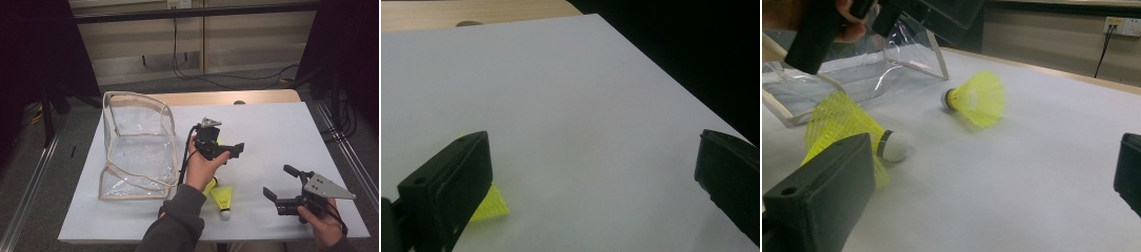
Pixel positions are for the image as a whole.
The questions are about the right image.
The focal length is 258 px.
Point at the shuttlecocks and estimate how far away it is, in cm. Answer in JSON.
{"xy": [975, 98], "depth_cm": 32.6}
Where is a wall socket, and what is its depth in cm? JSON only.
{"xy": [1124, 25], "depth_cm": 125.6}
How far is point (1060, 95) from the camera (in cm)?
38.4
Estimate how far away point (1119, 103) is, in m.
0.355
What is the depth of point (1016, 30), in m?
1.676
